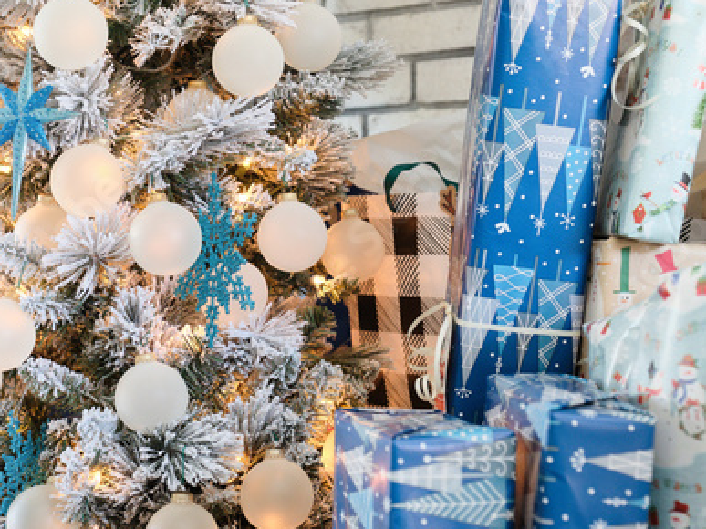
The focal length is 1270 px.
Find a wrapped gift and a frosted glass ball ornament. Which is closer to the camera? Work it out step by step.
Wrapped gift: at (405, 272), depth ~ 149.9 cm
Frosted glass ball ornament: at (276, 495), depth ~ 122.2 cm
Compare the depths: 122.2 < 149.9
Closer: frosted glass ball ornament
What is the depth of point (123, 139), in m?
1.24
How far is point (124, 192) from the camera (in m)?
1.22
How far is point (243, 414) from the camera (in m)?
1.25
